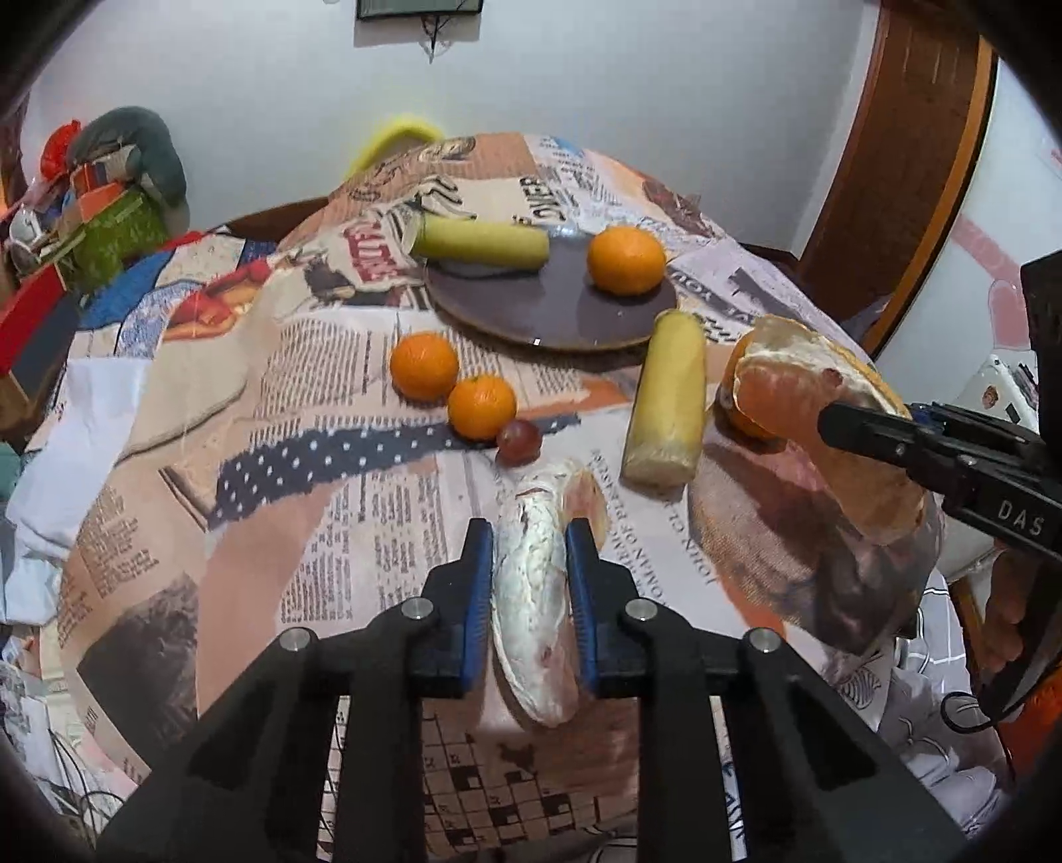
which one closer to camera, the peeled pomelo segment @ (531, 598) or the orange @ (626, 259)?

The peeled pomelo segment, by the look of it.

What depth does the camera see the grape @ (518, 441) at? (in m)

It's roughly 0.182 m from the lens.

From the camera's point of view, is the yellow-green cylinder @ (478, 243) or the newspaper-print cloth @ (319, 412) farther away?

The yellow-green cylinder, I'd say.

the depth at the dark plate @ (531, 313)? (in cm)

About 27.3 cm from the camera.

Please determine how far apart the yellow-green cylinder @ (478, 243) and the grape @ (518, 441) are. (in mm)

Around 181 mm, point to point.

